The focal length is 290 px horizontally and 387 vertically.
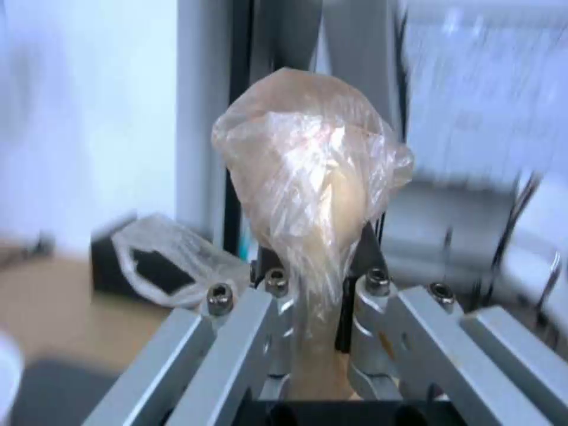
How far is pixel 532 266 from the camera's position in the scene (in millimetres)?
1752

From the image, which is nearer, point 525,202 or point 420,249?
point 525,202

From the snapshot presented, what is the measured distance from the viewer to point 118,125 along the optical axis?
0.631 meters

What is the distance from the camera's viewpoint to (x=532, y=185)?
77.51 inches

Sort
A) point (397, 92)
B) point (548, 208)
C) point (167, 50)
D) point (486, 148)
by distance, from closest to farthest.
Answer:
1. point (167, 50)
2. point (397, 92)
3. point (548, 208)
4. point (486, 148)

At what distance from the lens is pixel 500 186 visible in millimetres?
2630

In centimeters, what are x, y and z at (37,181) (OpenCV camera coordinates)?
(-60.0, -5.4, 69.5)

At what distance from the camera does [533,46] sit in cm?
221.1

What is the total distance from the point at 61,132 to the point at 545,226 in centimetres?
268.0

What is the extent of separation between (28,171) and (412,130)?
248.7 cm

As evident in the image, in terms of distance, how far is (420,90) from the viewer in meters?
2.380

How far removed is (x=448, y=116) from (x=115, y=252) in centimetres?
259.2

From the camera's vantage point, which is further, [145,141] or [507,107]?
[507,107]

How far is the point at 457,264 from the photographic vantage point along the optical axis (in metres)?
2.808

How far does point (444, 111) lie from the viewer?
2392 mm

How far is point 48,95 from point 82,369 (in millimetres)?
508

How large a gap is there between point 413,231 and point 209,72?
102.33 inches

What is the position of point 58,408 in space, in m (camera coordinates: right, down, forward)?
(-0.273, 0.178, 0.344)

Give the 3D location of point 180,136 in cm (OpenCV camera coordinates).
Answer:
(-22.7, -12.3, 62.9)

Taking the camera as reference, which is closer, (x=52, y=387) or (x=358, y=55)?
(x=52, y=387)

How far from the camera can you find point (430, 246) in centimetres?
281.4

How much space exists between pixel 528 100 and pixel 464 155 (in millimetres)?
551

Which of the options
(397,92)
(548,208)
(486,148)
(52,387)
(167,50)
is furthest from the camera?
(486,148)
